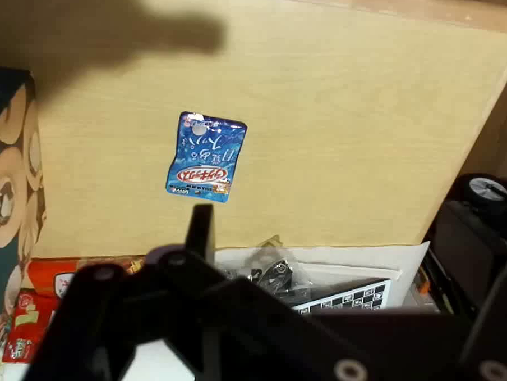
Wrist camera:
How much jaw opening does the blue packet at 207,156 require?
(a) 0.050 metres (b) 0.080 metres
(b)
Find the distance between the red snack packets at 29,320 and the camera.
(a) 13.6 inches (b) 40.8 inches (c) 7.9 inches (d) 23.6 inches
(d)
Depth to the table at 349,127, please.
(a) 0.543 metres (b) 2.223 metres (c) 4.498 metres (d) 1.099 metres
(a)
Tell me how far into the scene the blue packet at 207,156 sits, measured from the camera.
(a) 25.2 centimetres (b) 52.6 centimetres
(b)
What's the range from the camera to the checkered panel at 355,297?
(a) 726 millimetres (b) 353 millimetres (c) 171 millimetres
(a)
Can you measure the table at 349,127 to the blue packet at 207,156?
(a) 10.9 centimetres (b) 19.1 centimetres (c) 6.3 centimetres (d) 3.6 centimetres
(b)
